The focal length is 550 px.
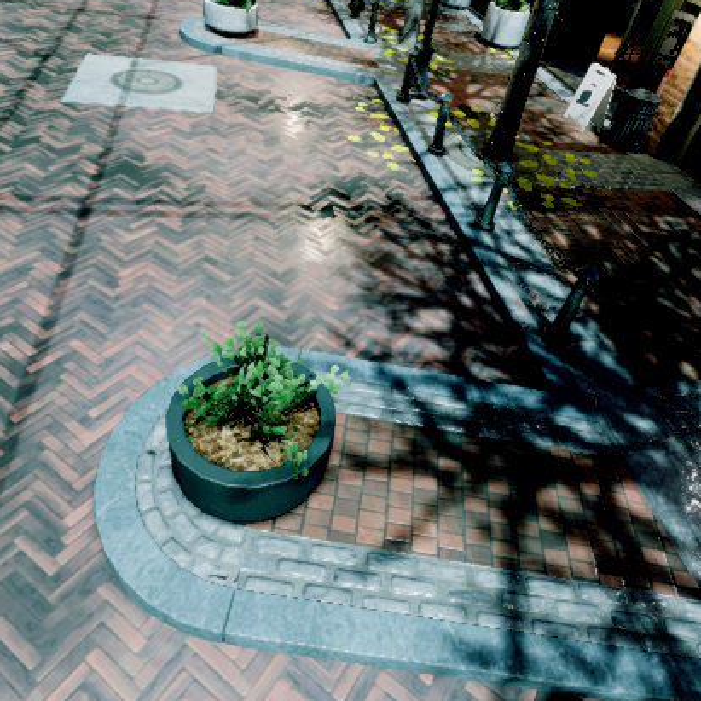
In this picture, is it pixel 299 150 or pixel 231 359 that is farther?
pixel 299 150

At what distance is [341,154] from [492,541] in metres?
5.86

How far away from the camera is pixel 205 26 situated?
10.6 metres

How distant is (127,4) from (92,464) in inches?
455

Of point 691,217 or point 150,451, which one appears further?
point 691,217

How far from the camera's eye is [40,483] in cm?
375

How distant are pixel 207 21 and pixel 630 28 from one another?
26.3ft

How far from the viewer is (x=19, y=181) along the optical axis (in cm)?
615

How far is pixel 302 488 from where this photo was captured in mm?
3408

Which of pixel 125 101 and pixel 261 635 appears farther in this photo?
pixel 125 101

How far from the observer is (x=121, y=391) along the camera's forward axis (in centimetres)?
433

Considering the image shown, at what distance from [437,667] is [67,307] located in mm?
4021

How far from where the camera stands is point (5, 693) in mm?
2975

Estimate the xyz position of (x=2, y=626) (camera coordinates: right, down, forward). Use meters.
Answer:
(-1.85, 1.46, 3.17)

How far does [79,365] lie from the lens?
4.46 meters

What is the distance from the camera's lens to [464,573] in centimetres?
350

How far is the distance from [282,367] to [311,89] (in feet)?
24.1

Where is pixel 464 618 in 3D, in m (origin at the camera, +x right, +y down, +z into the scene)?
(0.68, 1.56, 3.32)

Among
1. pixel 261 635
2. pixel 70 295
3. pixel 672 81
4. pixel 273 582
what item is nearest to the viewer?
pixel 261 635

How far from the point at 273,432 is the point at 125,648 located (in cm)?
136

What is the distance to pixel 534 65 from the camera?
706 centimetres

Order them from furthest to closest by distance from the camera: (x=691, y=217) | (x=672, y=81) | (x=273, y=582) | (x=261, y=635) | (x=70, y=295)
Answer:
(x=672, y=81), (x=691, y=217), (x=70, y=295), (x=273, y=582), (x=261, y=635)

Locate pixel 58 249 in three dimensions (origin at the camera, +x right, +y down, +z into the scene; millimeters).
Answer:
(-2824, -1004, 5415)
